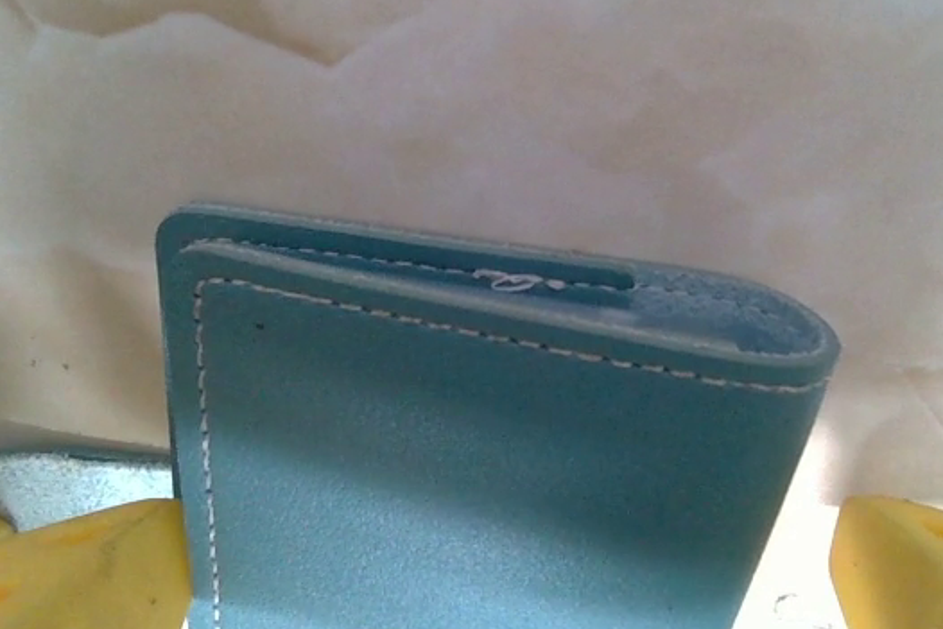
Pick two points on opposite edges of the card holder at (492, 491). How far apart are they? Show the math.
True span ≈ 7.0 cm
Opposite edges: (173, 447), (802, 447)
Apparent span = 802 - 173 = 629 px
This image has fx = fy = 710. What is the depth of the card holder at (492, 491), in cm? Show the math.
Distance from the camera = focal length · true span / apparent span = 710 · 7.0 / 629 = 7.9 cm
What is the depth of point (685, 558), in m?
0.076
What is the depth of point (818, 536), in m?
0.102
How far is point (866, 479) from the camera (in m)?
0.098
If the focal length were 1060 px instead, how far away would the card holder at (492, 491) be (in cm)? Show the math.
Distance from the camera = focal length · true span / apparent span = 1060 · 7.0 / 629 = 11.8 cm
